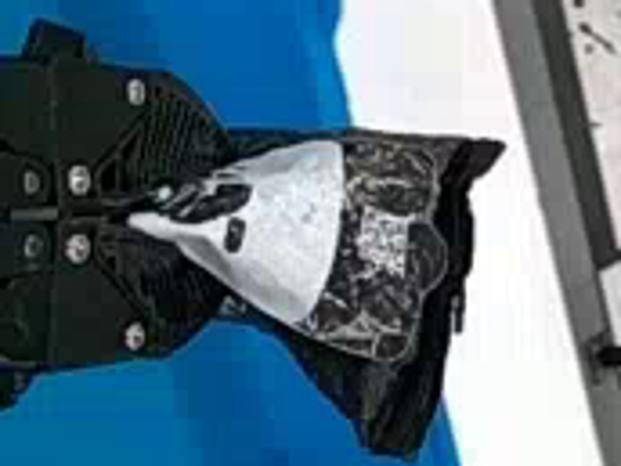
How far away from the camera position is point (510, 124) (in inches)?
17.53

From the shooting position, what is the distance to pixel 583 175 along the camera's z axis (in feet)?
5.741

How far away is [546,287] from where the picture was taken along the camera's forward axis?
452mm

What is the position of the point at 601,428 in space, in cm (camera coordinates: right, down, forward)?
(66.3, 45.2, 171.2)

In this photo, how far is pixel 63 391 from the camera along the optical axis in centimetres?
29.6

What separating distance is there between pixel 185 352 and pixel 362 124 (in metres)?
0.134

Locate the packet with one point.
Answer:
[388, 254]

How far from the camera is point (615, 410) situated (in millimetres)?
1752

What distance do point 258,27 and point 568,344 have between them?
287mm

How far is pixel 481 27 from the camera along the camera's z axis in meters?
0.435

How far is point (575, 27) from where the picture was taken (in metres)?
1.770

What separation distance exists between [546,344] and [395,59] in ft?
0.625

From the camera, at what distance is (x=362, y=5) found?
382 millimetres

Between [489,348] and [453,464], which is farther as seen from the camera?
[489,348]

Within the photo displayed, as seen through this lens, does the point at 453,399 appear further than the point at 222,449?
Yes

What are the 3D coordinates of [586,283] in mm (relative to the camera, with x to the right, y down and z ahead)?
(630, 118, 1712)

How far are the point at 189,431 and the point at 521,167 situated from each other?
0.788 ft

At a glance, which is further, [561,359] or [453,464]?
[561,359]
